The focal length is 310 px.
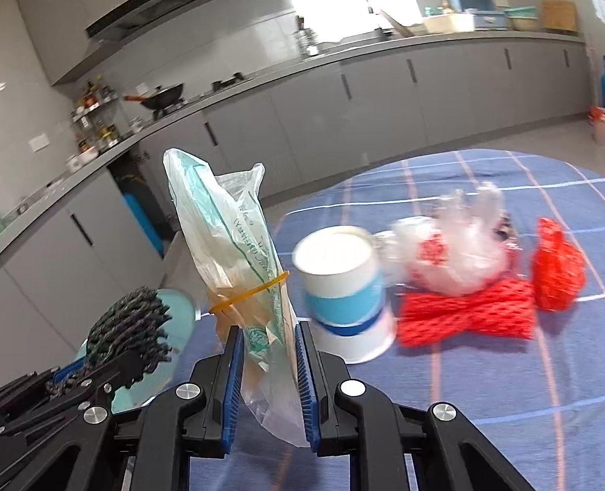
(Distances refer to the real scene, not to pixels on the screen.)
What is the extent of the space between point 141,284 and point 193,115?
3.202 ft

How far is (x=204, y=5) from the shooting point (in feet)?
5.260

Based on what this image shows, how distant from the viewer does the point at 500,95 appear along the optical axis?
1.610m

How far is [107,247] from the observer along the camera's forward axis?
1.095m

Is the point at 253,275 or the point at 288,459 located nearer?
the point at 253,275

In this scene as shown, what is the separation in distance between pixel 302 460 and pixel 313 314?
0.335ft

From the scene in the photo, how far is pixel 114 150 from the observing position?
4.199 ft

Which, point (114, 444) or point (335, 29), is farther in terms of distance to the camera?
point (335, 29)

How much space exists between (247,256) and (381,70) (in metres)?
1.796

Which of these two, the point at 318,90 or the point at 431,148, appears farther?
the point at 431,148

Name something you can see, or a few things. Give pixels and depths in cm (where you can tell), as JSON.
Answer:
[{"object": "red foam net", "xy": [467, 318]}, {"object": "clear crumpled bag", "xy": [457, 249]}, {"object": "red bag", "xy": [559, 269]}, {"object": "upturned white-and-blue paper cup", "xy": [343, 289], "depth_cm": 18.7}, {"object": "blue plaid tablecloth", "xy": [517, 427]}, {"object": "clear plastic bag", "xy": [229, 249]}]

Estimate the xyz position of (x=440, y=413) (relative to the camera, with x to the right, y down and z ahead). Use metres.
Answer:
(0.038, 0.043, 0.066)

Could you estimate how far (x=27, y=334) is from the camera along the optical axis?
583mm

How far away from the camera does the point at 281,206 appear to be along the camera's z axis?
188.5 centimetres

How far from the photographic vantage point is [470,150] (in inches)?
16.99

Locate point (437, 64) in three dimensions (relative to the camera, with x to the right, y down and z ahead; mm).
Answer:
(858, -1102, 1501)

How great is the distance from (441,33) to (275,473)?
2.114 m

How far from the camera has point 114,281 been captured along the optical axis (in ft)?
3.547
